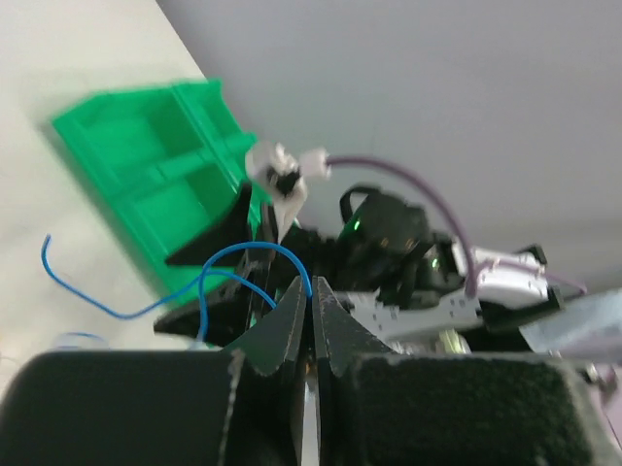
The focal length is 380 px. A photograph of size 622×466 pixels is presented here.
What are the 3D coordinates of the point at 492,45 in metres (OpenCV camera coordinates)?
(0.310, -0.337, 0.655)

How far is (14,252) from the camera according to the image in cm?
40.6

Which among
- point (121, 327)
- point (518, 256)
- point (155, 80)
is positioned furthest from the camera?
point (155, 80)

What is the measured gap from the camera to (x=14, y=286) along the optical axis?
39.5 cm

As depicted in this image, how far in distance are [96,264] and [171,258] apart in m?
0.144

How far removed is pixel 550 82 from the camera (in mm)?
650

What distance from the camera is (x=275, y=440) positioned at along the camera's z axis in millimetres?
64

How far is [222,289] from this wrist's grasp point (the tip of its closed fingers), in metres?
0.178

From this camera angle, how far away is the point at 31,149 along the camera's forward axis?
18.05 inches

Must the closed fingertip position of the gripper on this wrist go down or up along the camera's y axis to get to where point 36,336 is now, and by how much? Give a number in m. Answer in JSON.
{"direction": "down", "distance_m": 0.085}

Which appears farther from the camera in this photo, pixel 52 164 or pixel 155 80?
pixel 155 80

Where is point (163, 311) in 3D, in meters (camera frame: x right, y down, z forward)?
(-0.207, 0.100, 0.525)

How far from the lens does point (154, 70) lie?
0.680 meters

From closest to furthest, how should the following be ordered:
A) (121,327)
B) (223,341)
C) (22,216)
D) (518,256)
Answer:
(223,341), (22,216), (121,327), (518,256)

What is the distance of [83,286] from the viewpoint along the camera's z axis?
45.0cm

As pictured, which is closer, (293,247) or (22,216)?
(293,247)

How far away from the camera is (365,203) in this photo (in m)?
0.310

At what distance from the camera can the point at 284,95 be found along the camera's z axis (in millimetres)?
814

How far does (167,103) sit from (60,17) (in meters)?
0.192

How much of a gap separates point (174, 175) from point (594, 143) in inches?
27.90

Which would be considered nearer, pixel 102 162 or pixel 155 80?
pixel 102 162

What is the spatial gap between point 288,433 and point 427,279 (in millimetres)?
325

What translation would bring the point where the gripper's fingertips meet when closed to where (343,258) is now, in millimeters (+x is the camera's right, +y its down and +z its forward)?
(28, 0, 190)

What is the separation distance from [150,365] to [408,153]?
802 millimetres

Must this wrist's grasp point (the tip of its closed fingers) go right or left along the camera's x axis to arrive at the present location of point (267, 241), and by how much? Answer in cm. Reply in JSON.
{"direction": "left", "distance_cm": 3.6}

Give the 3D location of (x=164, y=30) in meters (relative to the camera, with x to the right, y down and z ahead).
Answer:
(-0.294, -0.412, 0.746)

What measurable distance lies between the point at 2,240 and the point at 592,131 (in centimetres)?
88.1
